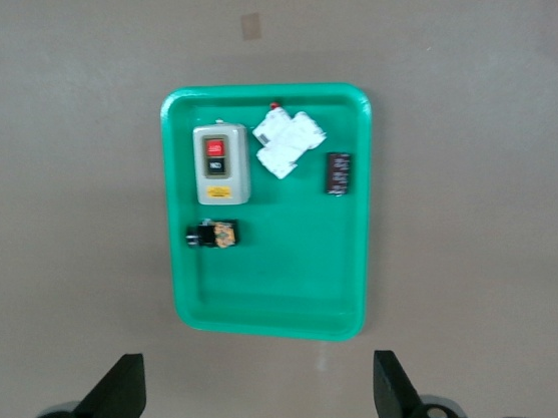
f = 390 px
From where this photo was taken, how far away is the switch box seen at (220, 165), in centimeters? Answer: 47.0 cm
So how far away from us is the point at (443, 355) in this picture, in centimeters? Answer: 52.1 cm
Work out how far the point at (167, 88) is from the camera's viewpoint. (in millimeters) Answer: 514 mm
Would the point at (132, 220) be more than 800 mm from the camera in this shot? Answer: no
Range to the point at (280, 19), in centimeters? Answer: 46.9 cm
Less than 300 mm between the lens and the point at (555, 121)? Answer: no
